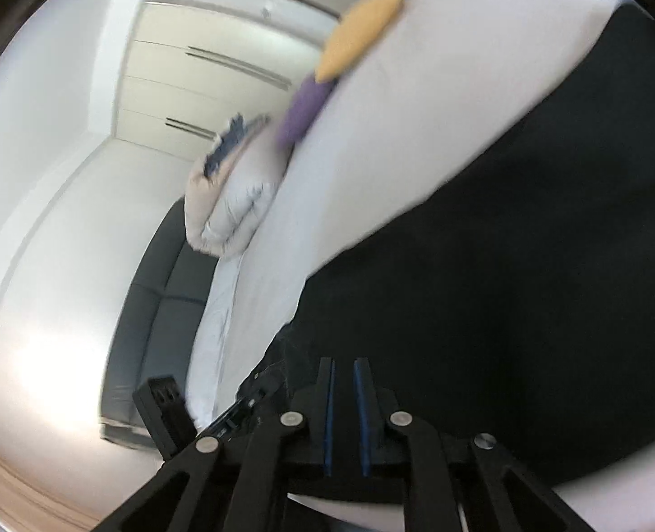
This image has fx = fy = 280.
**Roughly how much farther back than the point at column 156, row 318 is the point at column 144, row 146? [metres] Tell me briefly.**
By about 1.03 m.

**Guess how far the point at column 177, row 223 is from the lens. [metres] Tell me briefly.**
Maybe 2.23 m.

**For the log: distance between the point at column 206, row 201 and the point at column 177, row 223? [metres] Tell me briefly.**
Just about 1.23 m.

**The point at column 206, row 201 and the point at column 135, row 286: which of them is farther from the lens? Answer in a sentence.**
My answer is the point at column 135, row 286.

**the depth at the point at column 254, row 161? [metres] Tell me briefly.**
Roughly 1.18 m.

